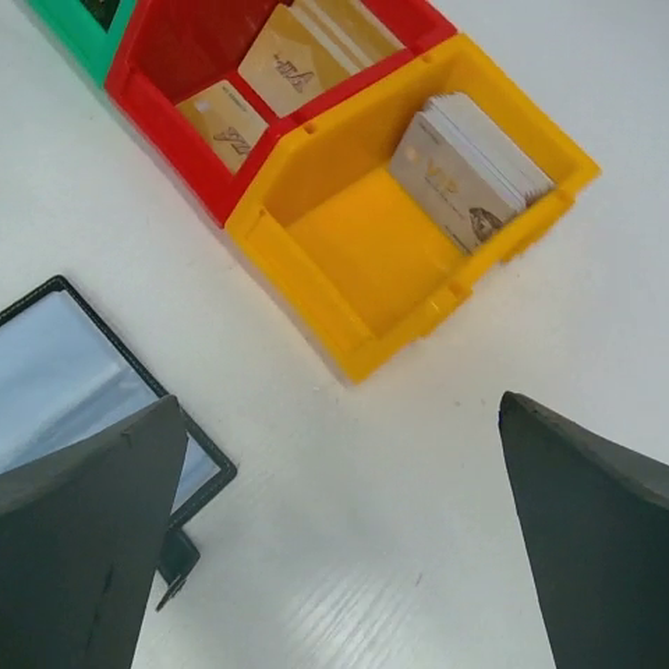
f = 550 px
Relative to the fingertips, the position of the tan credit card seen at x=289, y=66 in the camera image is higher.
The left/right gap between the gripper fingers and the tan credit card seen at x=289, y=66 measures 1.5 inches to the left.
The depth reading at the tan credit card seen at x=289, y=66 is 14.3 inches.
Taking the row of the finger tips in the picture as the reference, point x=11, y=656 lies below it.
